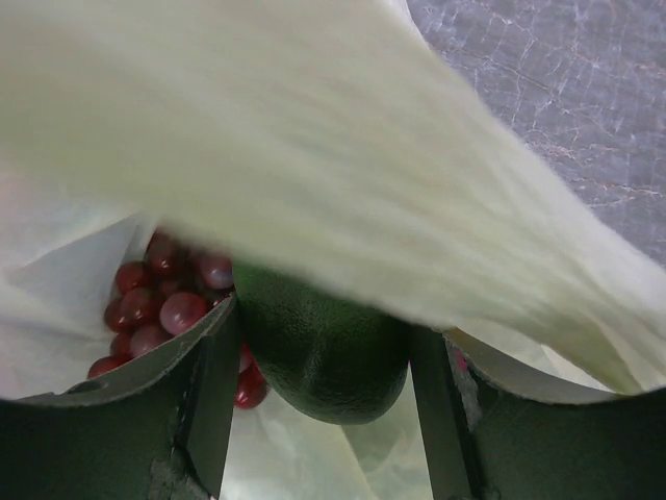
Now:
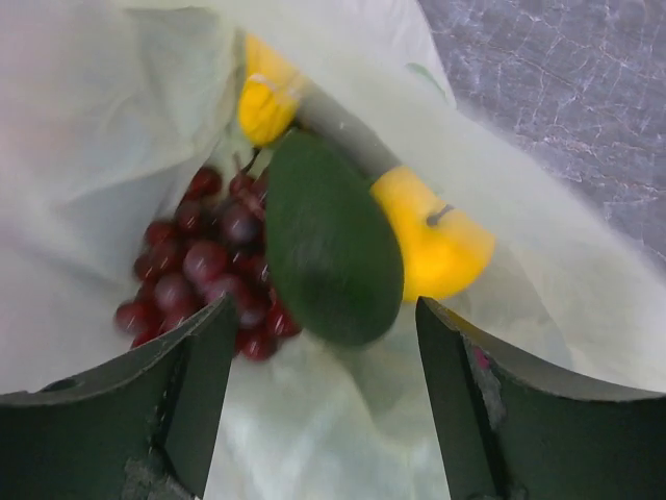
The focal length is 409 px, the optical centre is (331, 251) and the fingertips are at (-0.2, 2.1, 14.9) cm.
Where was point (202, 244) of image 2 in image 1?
[177, 294]
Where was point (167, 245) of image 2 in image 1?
[139, 294]
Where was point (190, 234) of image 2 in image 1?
[165, 277]
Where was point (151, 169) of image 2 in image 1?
[114, 219]
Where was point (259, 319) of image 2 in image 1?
[245, 366]
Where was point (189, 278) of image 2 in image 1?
[168, 331]
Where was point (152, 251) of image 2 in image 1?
[123, 300]
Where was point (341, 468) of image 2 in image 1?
out of view
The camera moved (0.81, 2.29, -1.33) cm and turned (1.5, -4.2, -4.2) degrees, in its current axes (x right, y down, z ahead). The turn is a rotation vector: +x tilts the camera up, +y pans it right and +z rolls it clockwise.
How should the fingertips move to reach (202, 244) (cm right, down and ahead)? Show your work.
In image 1: (177, 294)
Lens distortion: small
Without the rotation = (177, 294) rotated by (-1.5, 4.2, 4.2) degrees = (207, 294)
Parallax in y = 294 - 244 = 50 px
Pixels from centre = 294 - 251 = 43 px
Depth = (focal length · move down - pixels from centre · move ahead) / parallax = (409 · 2.29 - 43 · (-1.33)) / 50 = (936.61 - (-57.19)) / 50 = 993.8 / 50 = 19.9 cm
Right of the camera = (x - centre x) · depth / focal length = (202 - 331) · 19.9 / 409 = -6.3 cm
Down from the camera = (y - centre y) · depth / focal length = (244 - 251) · 19.9 / 409 = -0.3 cm
From the fingertips = (right, down, depth) - fingertips = (-6.3, -0.3, 19.9) - (-0.2, 2.1, 14.9) = (-6.1, -2.4, 5.0) cm
Between the fingers? no
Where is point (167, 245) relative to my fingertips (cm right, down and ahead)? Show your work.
In image 1: (139, 294)
Lens distortion: small
Without the rotation = (139, 294) rotated by (-1.5, 4.2, 4.2) degrees = (171, 291)
Parallax in y = 291 - 245 = 46 px
Pixels from centre = 291 - 251 = 40 px
Depth = (focal length · move down - pixels from centre · move ahead) / parallax = (409 · 2.29 - 40 · (-1.33)) / 46 = (936.61 - (-53.2)) / 46 = 989.81 / 46 = 21.5 cm
Right of the camera = (x - centre x) · depth / focal length = (167 - 331) · 21.5 / 409 = -8.6 cm
Down from the camera = (y - centre y) · depth / focal length = (245 - 251) · 21.5 / 409 = -0.3 cm
From the fingertips = (right, down, depth) - fingertips = (-8.6, -0.3, 21.5) - (-0.2, 2.1, 14.9) = (-8.4, -2.4, 6.6) cm
Between the fingers? no
